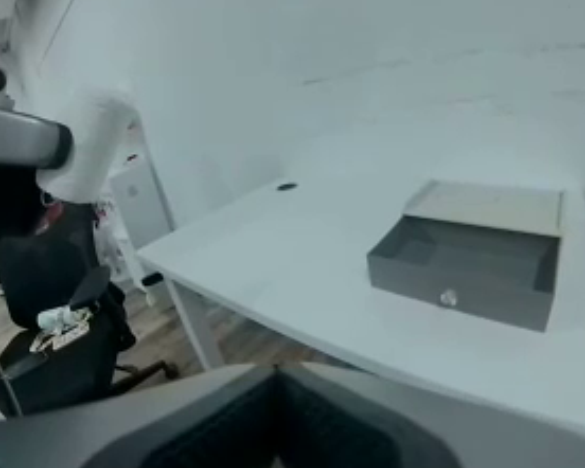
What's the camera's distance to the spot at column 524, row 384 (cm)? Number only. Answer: 23.3
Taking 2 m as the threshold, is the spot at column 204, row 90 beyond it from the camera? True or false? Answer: False
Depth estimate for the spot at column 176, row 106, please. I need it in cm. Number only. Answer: 121.6
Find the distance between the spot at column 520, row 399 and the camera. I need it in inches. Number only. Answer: 8.8
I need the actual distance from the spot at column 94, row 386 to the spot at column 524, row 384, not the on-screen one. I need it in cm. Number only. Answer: 85.6
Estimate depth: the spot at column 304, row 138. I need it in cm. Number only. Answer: 89.4
